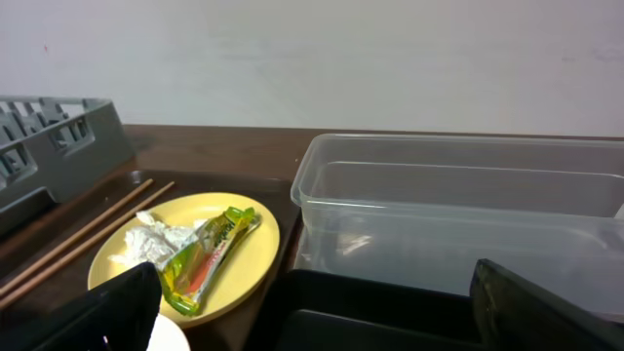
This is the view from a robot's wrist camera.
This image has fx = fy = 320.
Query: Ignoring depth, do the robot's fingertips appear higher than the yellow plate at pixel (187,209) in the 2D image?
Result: no
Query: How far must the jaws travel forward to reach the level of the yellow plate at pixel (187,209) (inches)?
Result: 10.6
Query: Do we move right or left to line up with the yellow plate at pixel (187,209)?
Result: left
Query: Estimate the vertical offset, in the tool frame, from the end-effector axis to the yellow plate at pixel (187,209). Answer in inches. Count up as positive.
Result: -5.3
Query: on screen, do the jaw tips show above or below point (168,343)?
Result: above
